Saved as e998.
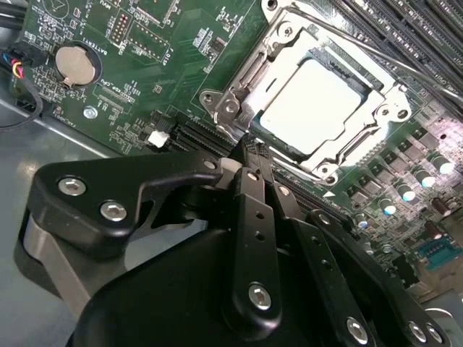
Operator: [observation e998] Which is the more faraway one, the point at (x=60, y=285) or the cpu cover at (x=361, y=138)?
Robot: The cpu cover at (x=361, y=138).
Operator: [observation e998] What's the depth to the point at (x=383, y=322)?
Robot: Roughly 82 millimeters.
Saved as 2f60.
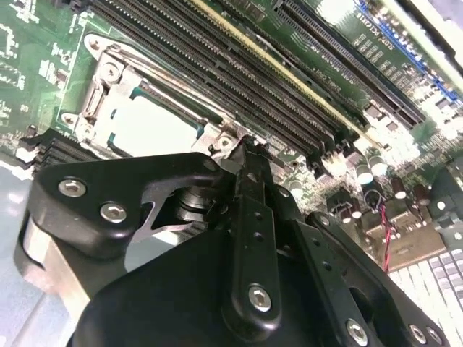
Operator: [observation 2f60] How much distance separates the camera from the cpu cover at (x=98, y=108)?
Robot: Roughly 157 millimeters.
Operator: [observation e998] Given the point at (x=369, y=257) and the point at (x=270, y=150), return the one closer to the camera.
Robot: The point at (x=369, y=257).
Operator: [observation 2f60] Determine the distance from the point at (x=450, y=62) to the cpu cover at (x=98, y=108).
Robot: Roughly 154 millimeters.
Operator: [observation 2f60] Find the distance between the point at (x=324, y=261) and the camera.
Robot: Roughly 82 millimeters.
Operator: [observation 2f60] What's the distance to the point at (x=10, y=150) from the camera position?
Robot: Roughly 198 millimeters.
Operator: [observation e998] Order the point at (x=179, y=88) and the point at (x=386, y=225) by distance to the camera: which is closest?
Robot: The point at (x=179, y=88).
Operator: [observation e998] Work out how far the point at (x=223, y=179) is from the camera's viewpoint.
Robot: Roughly 117 millimeters.
